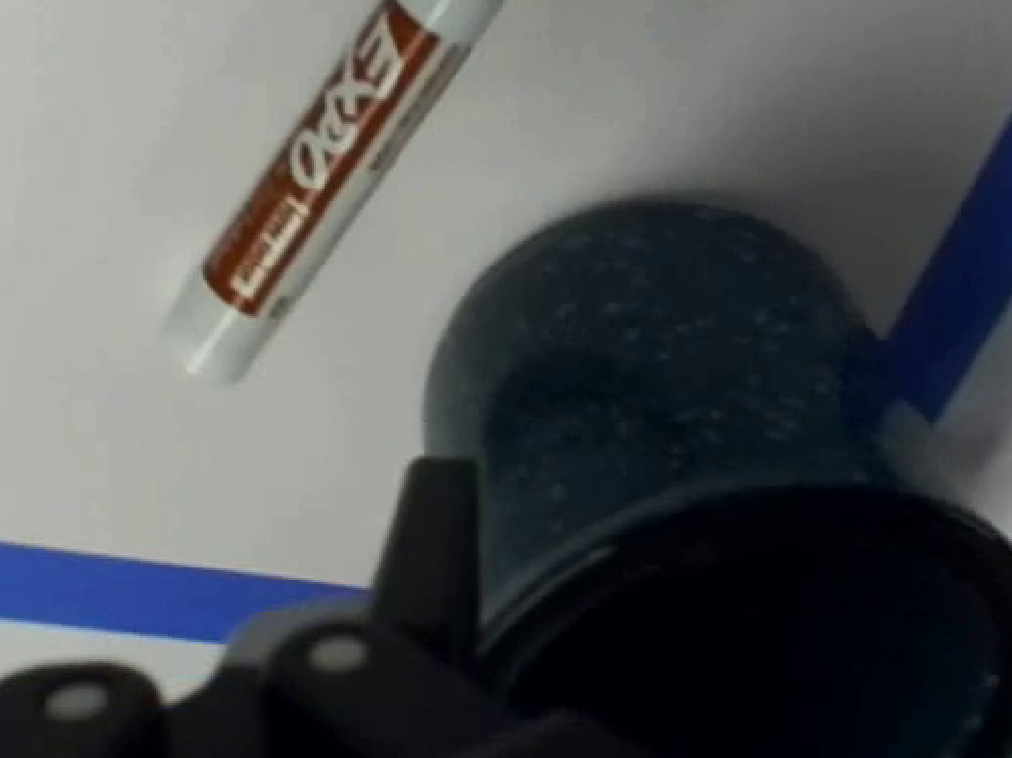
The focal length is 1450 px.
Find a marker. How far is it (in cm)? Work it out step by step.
Pixel: (340, 117)
Edge pixels: (336, 59), (423, 117)
Apparent span = sqrt((423 - 336)^2 + (117 - 59)^2) = 105 px
Physical span: about 1.8 cm
Distance from the camera = focal length * physical span / apparent span = 1450 * 1.8 / 105 = 24.9 cm
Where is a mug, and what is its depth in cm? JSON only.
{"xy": [679, 366], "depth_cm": 24.1}
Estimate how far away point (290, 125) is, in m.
0.261
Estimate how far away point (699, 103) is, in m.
0.273
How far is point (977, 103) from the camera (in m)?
0.284
